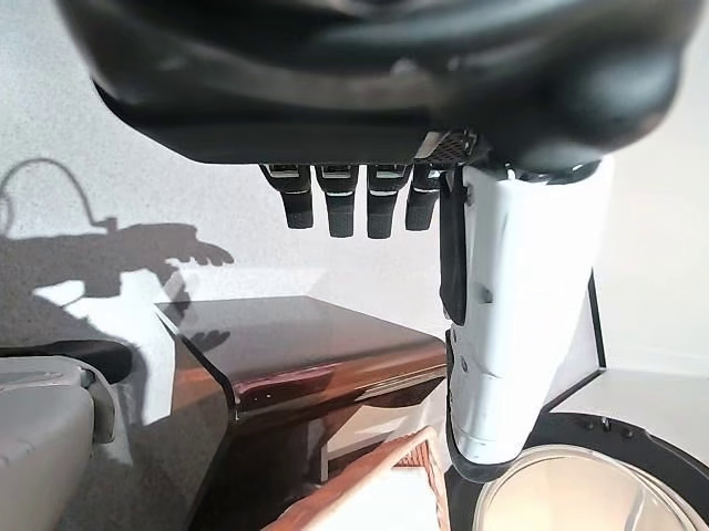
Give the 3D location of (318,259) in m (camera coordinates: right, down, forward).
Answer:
(-0.104, -0.006, 0.815)

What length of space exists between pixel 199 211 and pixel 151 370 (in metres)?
0.282

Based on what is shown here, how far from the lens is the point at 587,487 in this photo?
55.2 cm

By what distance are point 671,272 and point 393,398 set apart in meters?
1.654

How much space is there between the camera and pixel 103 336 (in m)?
0.547

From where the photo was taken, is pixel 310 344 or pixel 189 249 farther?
pixel 189 249

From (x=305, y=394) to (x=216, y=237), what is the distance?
0.438 meters

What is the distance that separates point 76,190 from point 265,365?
0.447 meters

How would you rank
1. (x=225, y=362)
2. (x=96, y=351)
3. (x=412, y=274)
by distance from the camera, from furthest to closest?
(x=412, y=274), (x=96, y=351), (x=225, y=362)

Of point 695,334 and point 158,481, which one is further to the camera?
point 695,334

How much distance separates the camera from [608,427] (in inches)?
22.90

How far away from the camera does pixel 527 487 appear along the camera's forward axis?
0.580 meters

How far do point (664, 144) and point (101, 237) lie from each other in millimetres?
1881

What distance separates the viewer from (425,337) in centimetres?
50.4

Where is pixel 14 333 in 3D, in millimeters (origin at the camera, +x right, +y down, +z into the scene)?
(-472, 96, 480)

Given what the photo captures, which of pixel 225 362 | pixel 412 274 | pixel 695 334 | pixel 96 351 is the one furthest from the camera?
pixel 695 334

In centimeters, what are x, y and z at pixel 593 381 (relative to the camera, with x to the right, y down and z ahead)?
(103.4, 53.6, 160.9)

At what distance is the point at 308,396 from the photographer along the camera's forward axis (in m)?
0.337

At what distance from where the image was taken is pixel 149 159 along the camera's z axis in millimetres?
606

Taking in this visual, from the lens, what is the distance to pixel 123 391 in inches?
21.86

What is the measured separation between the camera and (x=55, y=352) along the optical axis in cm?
46.9

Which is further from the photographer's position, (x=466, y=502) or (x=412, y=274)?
(x=412, y=274)

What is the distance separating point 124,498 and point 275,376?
1.402 feet
